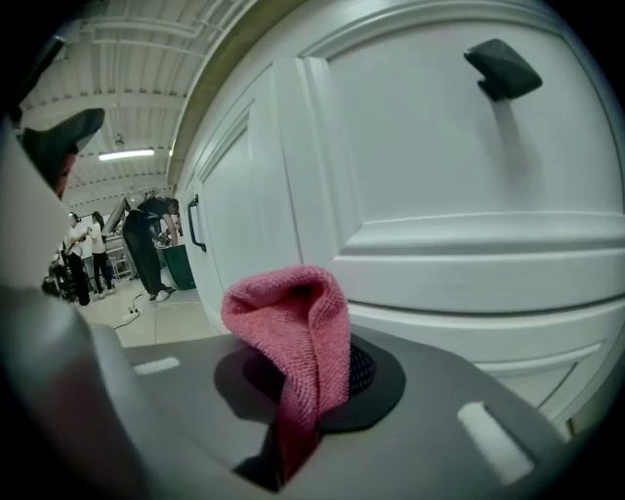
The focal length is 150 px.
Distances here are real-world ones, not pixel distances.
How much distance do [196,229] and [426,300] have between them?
16.85 inches

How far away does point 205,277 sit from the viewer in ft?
1.179

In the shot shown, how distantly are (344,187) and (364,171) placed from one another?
0.049 feet

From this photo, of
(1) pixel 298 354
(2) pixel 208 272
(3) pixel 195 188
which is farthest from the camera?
(2) pixel 208 272

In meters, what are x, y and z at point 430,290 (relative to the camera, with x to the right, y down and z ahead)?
(0.060, 0.022, 0.063)

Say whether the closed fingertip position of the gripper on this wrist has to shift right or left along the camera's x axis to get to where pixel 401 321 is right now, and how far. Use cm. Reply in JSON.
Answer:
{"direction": "right", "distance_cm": 5.8}

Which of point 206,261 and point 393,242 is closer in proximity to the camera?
point 393,242

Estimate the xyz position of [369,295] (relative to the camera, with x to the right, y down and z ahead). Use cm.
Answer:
(3.4, 2.9, 8.5)

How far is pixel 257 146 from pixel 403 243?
145 millimetres

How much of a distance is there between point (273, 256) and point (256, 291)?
0.235 ft

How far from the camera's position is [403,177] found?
0.064m

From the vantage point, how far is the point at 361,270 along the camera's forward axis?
0.085m

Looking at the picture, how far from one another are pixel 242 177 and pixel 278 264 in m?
0.105

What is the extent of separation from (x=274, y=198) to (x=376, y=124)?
9.1 centimetres

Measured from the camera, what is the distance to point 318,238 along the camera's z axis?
100 mm

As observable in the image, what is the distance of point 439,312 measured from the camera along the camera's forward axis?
62 mm

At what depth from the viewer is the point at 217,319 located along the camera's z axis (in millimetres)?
416

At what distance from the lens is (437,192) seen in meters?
0.057

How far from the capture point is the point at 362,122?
67 millimetres

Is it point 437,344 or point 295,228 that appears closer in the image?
point 437,344

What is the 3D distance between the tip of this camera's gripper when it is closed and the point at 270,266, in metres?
0.062

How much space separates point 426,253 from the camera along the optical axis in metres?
0.062

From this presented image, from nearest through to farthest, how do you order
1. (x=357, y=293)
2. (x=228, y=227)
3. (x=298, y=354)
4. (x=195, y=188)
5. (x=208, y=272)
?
1. (x=298, y=354)
2. (x=357, y=293)
3. (x=228, y=227)
4. (x=195, y=188)
5. (x=208, y=272)

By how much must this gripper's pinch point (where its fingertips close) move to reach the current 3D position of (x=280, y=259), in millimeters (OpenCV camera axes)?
(-23, -43, 24)

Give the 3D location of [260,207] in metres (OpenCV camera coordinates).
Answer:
(-0.052, -0.039, 0.135)

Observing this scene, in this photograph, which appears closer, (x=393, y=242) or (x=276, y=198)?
(x=393, y=242)

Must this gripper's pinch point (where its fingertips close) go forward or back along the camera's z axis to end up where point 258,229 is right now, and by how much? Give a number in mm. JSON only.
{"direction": "forward", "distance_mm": 39}
